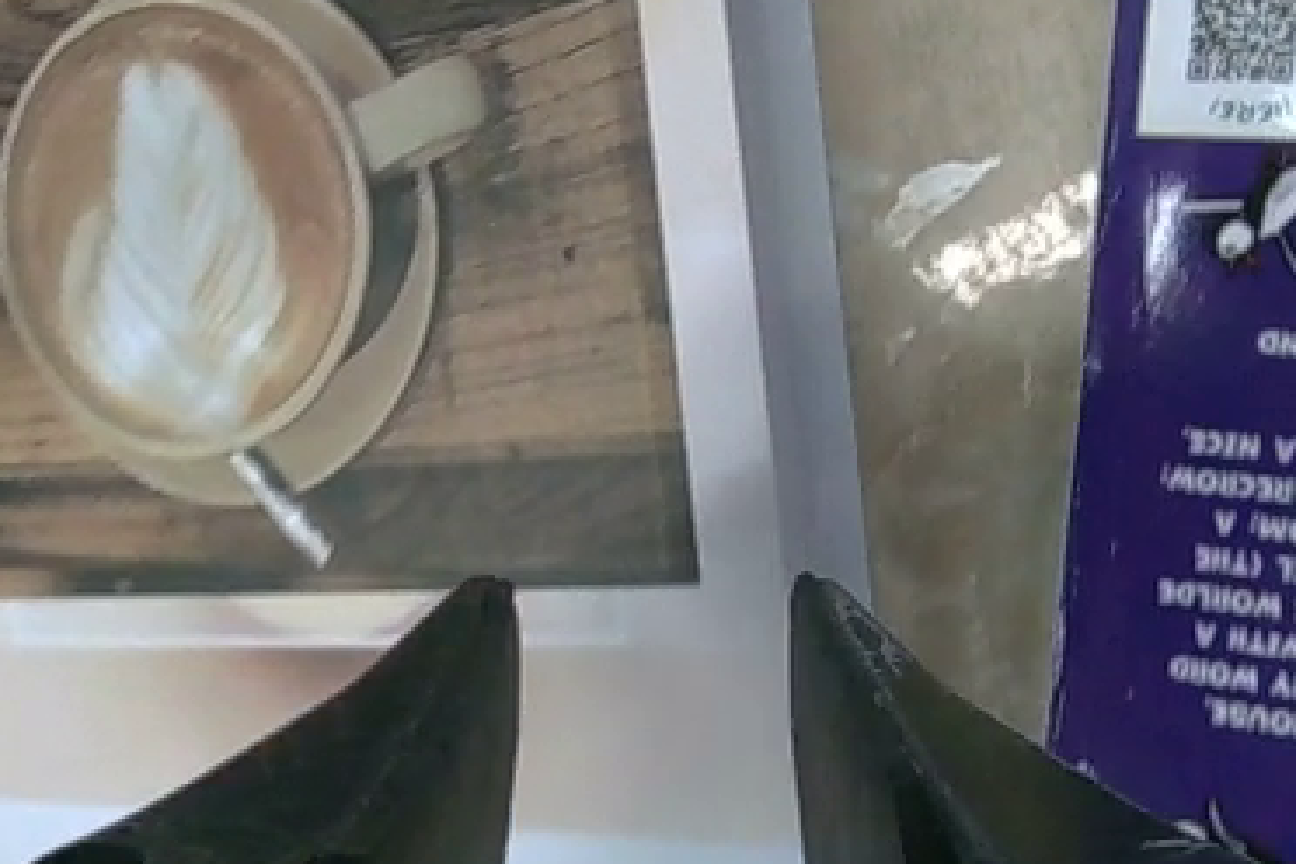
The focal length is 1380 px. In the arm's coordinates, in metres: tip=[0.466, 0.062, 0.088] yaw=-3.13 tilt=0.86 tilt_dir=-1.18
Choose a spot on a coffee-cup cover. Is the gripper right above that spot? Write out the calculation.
Coffee-cup cover: pixel (290, 179)
Where the gripper would land: (726, 571)
Gap right in the picture ≈ -0.061 m
Gap up in the picture ≈ 0.050 m
Picture right, in the arm's axes = (cos(yaw), sin(yaw)) = (cos(-3.13), sin(-3.13)) = (-1.000, -0.012)
Picture up, in the arm's axes = (-sin(yaw), cos(yaw)) = (0.012, -1.000)
Move = gap right × picture right + gap up × picture up = -0.061 × (-1.000, -0.012) + 0.050 × (0.012, -1.000) = (0.062, -0.049) m
New position = tip + move = (0.466, 0.062) + (0.062, -0.049) = (0.528, 0.013) m
Distance to move = √(0.062² + (-0.049)²) = 0.079 m
Lined up (within 0.02 m)? 0.079 ≥ 0.02, so no
